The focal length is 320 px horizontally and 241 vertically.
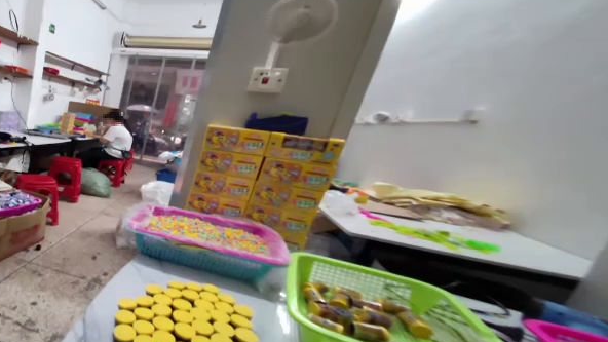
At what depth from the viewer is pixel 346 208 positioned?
1.961 meters

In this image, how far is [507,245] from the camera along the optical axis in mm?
2075

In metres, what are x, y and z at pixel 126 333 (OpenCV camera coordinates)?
(-0.213, 0.312, 0.427)

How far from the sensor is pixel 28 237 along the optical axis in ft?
4.651

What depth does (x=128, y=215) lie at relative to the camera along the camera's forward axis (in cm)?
78.5

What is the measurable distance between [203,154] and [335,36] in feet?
1.734

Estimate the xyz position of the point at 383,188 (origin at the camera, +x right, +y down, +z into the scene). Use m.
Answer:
(0.404, 0.135, 2.555)

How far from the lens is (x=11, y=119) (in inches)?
92.40

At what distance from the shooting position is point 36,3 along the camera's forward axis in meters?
2.089

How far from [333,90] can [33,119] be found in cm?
306.8

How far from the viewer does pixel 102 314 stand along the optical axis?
482 millimetres

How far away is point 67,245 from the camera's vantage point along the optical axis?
5.599 ft

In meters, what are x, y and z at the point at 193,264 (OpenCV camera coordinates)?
(-0.212, 0.290, 0.762)

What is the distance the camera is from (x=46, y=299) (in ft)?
3.962
